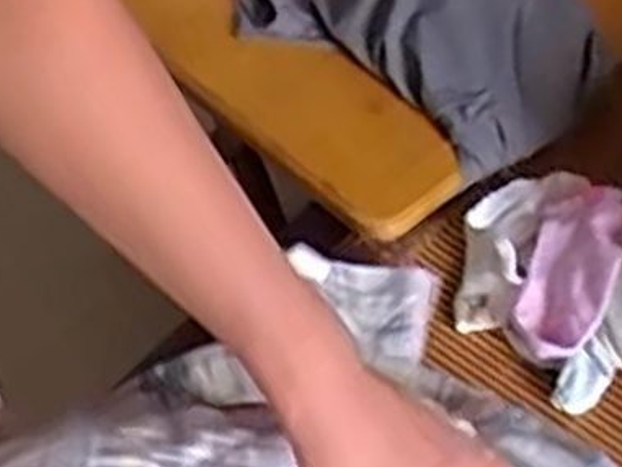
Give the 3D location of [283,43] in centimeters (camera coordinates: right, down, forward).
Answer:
(-2.3, -15.9, 99.0)

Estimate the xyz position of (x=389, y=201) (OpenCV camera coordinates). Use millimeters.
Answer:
(61, -24, 918)

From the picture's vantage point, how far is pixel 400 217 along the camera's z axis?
91.3cm

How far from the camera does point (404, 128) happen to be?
950mm

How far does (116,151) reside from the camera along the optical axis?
0.444m

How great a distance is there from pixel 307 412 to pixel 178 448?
229 millimetres

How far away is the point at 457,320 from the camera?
0.861 m

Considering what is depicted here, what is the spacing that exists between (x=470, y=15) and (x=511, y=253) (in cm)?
21.2

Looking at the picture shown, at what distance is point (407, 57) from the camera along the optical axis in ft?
3.145

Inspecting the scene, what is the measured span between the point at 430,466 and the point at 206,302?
0.378ft

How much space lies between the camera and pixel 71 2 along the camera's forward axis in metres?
0.431

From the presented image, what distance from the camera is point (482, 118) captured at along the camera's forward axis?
93.1 cm

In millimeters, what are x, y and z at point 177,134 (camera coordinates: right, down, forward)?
(-51, -38, 453)

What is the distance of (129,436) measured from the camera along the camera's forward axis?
0.682 m

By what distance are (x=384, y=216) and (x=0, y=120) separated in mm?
499

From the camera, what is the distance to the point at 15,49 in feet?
1.407

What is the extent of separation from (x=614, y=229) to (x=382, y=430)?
45.4 centimetres
